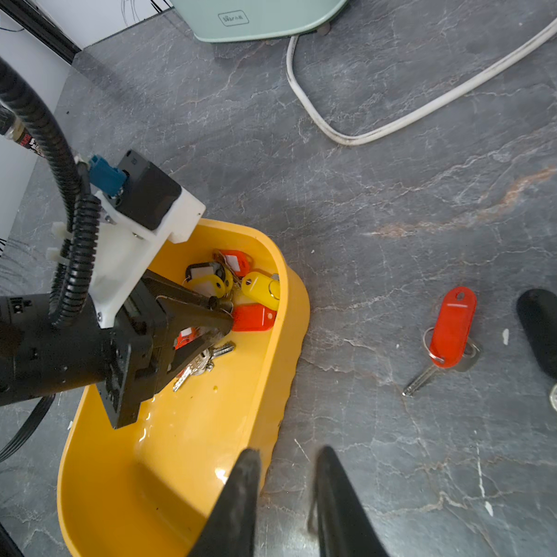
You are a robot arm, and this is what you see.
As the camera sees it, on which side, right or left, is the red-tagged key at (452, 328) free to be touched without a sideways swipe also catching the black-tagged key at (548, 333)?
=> left
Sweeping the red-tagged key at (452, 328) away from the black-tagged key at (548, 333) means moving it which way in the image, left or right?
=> left
